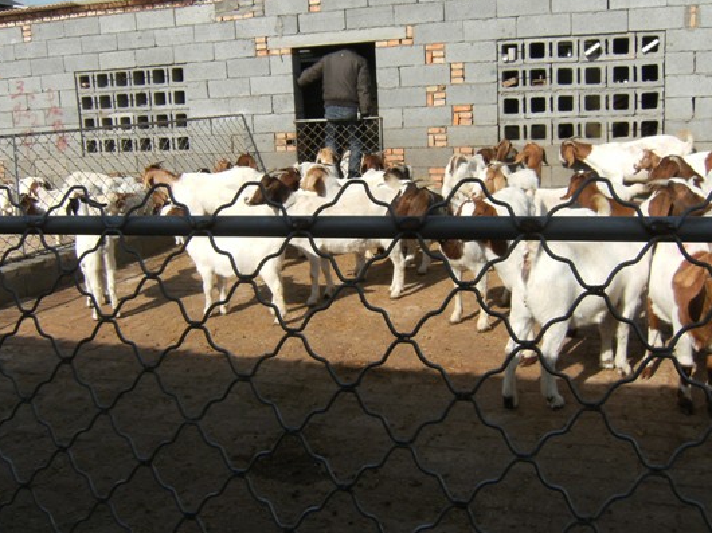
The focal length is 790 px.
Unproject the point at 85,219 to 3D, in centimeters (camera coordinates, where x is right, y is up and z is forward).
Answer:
(-62, 11, 182)

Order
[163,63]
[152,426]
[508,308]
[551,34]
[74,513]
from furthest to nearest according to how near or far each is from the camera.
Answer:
[163,63], [551,34], [508,308], [152,426], [74,513]

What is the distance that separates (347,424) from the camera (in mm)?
4270

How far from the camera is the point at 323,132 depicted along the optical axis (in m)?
11.7

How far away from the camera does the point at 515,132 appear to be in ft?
34.3

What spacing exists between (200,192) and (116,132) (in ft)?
19.2

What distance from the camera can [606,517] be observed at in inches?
128

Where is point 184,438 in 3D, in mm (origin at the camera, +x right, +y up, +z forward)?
(-912, -915, 4225)

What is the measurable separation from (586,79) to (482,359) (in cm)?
608

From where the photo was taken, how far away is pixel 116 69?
41.0 feet

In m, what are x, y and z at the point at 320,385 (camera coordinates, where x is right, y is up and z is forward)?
(-0.22, -0.74, 4.88)

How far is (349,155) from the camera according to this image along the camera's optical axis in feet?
34.8

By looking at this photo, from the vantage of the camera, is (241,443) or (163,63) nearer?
(241,443)

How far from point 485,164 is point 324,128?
13.1 feet

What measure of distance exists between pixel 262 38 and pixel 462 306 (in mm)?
6576

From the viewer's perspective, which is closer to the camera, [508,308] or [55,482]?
[55,482]

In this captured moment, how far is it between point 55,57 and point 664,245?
37.3ft

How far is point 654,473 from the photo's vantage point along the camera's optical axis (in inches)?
57.1

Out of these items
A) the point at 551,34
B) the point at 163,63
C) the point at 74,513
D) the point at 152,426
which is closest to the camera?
the point at 74,513

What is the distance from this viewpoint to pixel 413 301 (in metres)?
6.74

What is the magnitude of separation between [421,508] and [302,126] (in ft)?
29.0

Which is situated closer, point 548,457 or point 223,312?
point 548,457

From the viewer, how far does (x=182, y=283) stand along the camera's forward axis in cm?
785
